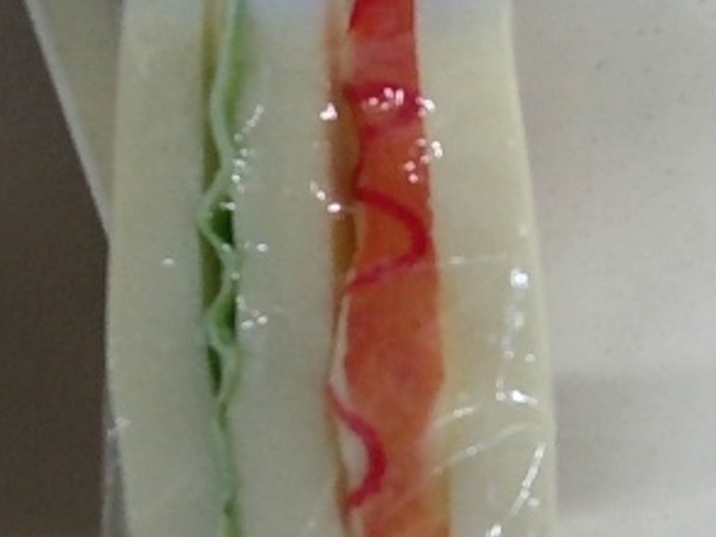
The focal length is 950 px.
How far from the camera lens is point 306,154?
0.12 metres

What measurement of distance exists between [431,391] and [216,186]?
0.04m

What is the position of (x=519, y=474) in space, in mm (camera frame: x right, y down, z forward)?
(18, 23, 103)

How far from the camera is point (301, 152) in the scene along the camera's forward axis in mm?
117

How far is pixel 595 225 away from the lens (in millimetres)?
166

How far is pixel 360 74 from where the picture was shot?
12.0cm

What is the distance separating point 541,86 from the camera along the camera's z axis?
0.15 metres

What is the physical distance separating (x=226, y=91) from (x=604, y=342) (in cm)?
9.3

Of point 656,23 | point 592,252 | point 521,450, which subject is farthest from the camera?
point 592,252

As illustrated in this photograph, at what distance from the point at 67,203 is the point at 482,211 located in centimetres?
9.8

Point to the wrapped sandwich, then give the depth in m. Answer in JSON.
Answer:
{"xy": [333, 413], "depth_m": 0.106}

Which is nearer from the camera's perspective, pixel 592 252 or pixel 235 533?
pixel 235 533

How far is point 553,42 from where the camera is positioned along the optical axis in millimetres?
151

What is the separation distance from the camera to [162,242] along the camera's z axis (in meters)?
0.12

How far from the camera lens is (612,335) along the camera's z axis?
177 mm

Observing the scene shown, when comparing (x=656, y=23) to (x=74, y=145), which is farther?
(x=74, y=145)

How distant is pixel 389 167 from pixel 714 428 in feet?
0.36

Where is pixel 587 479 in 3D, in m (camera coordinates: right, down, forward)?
(0.049, 0.045, 0.196)
